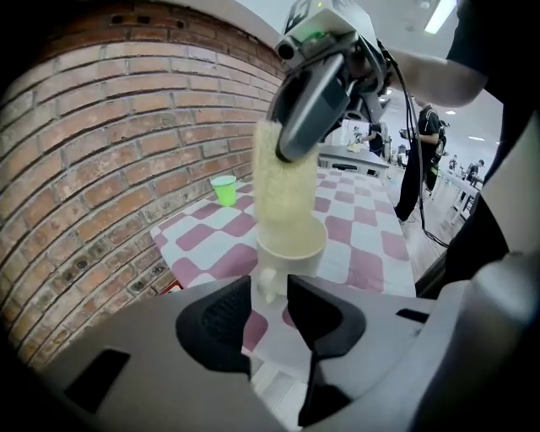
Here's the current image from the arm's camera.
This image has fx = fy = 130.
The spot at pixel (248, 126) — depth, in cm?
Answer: 50.8 cm
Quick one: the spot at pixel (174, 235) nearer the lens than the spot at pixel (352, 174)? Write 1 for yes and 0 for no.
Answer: 1
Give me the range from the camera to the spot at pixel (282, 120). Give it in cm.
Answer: 11.6 cm
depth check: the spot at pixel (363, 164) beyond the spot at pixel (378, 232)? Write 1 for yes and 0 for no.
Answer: 1
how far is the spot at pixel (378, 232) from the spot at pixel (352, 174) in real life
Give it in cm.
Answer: 49.0 cm
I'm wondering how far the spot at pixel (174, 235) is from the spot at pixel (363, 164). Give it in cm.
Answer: 146.2 cm
